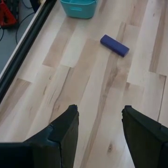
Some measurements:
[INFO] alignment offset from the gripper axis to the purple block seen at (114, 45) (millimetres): 58 to the right, 20 up
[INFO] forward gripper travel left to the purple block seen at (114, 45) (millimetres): 301
